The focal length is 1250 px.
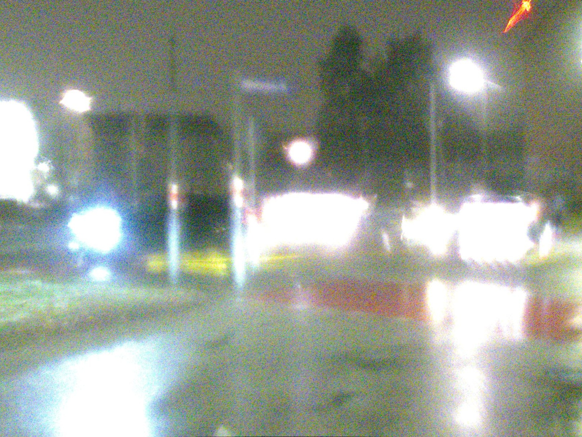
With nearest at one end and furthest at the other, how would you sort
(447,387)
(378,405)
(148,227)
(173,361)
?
(378,405), (447,387), (173,361), (148,227)

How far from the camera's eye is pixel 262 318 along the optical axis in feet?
50.7

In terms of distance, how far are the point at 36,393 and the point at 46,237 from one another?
24.3 m

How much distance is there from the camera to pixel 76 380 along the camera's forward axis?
33.7 ft

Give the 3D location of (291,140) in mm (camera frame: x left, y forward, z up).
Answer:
(-23, 37716, 2331)

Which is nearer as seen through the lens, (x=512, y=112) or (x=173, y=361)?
(x=173, y=361)

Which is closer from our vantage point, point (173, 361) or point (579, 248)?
point (173, 361)

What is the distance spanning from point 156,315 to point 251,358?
3823 mm

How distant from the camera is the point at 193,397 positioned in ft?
30.3

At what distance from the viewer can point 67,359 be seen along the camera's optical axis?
11.7 m

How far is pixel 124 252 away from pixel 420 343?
16.2 m

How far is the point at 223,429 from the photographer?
825 centimetres

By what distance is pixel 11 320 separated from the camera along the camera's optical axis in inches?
528

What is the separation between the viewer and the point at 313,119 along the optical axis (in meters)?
37.7

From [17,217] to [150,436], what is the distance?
1046 inches

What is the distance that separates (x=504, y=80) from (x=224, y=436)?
22900 millimetres

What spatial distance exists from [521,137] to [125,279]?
12796 millimetres

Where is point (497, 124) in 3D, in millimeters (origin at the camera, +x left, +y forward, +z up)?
(-4837, 29275, 2179)

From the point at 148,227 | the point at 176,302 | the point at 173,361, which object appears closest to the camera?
the point at 173,361

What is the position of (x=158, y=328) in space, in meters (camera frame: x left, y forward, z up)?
(1.49, 14.05, -1.23)

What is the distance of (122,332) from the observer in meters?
13.5

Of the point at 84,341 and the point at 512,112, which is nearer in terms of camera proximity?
the point at 84,341

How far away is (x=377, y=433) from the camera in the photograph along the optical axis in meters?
8.07
